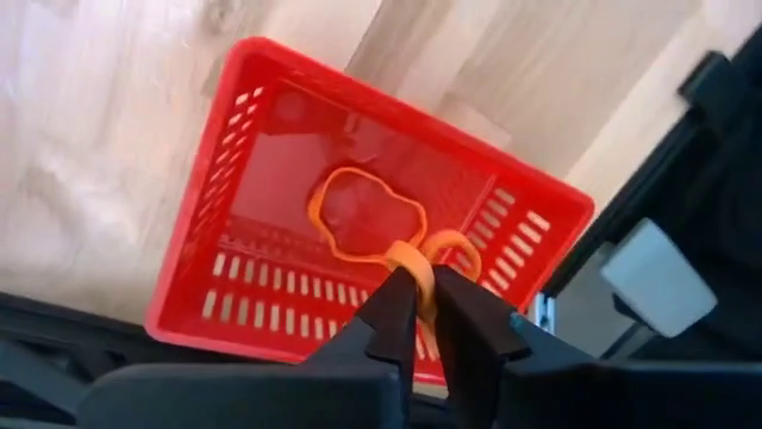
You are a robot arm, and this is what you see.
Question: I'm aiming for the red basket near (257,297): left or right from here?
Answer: Left.

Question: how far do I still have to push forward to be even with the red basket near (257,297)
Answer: Around 2.3 in.

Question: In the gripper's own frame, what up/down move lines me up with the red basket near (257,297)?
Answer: Down by 1.5 in.

